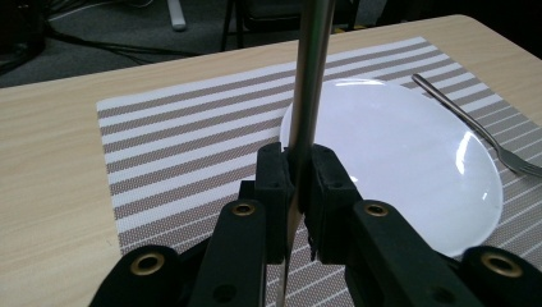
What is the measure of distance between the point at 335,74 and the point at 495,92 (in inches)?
8.19

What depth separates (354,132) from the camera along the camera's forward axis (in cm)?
28.1

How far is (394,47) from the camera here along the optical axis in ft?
1.299

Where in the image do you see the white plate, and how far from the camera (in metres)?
(398, 154), 0.269 metres

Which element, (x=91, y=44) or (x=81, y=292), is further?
(x=91, y=44)

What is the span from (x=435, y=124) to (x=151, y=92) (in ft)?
0.997

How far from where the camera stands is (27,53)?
1283 mm

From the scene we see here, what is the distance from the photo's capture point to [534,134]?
0.310 m

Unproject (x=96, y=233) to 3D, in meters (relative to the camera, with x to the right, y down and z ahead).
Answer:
(-0.129, 0.059, 0.204)

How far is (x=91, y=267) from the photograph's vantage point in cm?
19.0

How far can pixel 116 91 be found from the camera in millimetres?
295

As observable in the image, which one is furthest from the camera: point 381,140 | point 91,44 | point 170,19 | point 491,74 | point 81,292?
point 170,19

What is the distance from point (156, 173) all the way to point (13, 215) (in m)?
0.104

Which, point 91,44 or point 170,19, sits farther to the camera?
point 170,19

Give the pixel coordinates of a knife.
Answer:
[309, 77]

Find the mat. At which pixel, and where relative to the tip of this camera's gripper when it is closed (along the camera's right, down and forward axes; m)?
(185, 134), offset (-0.091, -0.025, 0.153)

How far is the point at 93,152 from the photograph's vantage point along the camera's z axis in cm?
24.5

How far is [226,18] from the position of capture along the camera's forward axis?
41.64 inches

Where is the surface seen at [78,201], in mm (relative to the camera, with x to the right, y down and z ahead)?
(-152, 38, 218)

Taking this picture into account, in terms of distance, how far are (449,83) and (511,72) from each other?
0.113 m

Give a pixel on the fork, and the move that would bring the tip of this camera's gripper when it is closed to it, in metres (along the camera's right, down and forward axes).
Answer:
(474, 124), offset (0.216, -0.040, 0.191)
